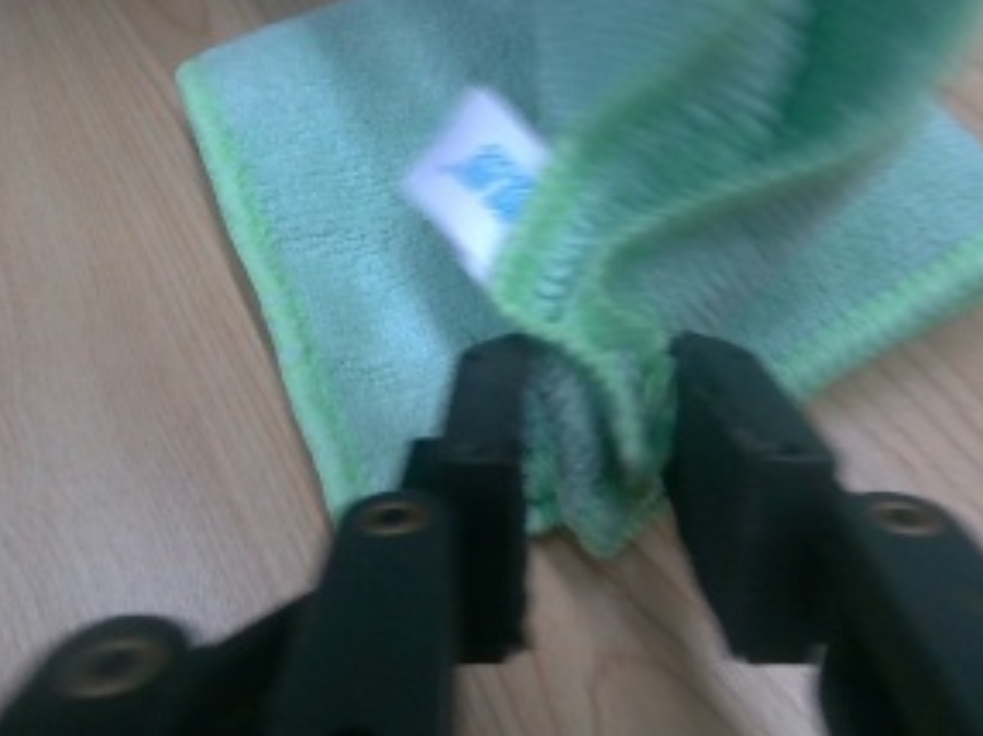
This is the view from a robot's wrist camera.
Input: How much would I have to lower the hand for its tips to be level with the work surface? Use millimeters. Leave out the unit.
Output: 18
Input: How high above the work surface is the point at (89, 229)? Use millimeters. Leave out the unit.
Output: 0
